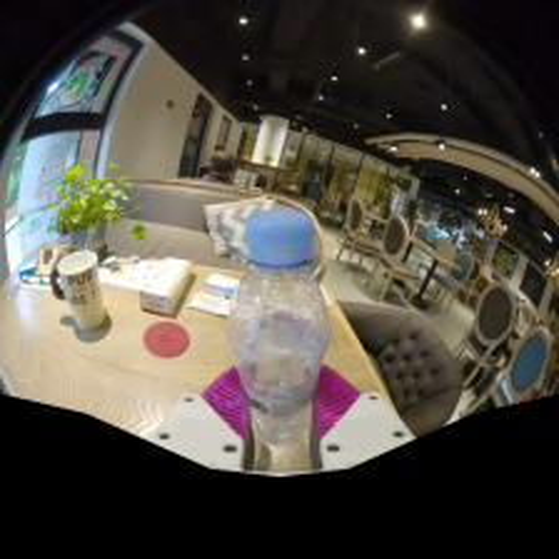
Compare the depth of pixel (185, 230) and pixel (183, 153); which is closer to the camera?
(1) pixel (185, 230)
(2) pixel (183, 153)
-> 1
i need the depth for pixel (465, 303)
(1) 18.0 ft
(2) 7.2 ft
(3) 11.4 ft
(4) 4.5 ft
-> 3
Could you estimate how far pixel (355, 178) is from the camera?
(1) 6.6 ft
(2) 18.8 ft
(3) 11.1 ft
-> 2
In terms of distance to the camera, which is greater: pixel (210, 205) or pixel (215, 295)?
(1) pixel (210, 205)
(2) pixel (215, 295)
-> 1
